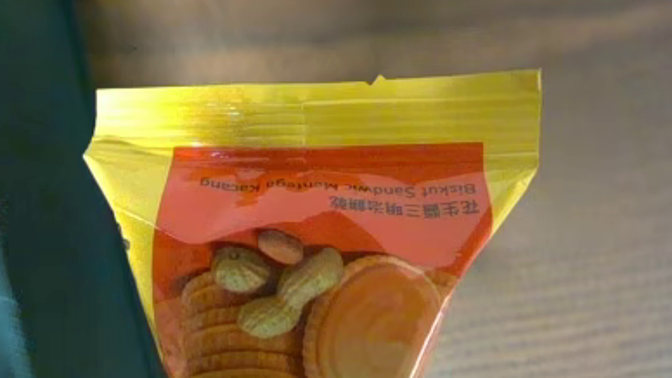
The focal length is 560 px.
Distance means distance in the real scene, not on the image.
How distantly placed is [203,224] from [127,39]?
0.478 ft

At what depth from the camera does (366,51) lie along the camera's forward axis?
20.1 cm

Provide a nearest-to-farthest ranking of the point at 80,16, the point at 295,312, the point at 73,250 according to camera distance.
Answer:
the point at 295,312, the point at 73,250, the point at 80,16

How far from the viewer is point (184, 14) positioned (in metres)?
0.20

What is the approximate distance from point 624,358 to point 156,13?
0.681 feet

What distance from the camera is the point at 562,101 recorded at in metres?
0.20

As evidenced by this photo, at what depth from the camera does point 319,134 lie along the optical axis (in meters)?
0.08

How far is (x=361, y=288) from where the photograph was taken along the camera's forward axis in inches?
2.89

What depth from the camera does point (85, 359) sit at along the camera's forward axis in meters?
0.15

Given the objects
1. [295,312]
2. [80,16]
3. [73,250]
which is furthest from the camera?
[80,16]

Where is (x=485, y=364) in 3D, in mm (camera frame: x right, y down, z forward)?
(54, 64, 206)

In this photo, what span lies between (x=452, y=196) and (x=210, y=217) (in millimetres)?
32

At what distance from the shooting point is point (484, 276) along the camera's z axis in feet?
0.67

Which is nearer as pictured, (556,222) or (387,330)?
(387,330)

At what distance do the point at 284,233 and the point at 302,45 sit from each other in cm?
13.7

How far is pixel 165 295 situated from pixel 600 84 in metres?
0.18

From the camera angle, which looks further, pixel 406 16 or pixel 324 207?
pixel 406 16

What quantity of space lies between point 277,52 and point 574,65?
103mm

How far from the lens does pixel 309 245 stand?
0.07 m

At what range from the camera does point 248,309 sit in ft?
0.24

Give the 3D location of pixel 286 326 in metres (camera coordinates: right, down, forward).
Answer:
(-0.007, 0.018, 0.072)

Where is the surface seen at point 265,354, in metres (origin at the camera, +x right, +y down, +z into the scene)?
(-0.009, 0.022, 0.072)

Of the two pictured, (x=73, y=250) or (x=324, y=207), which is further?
(x=73, y=250)
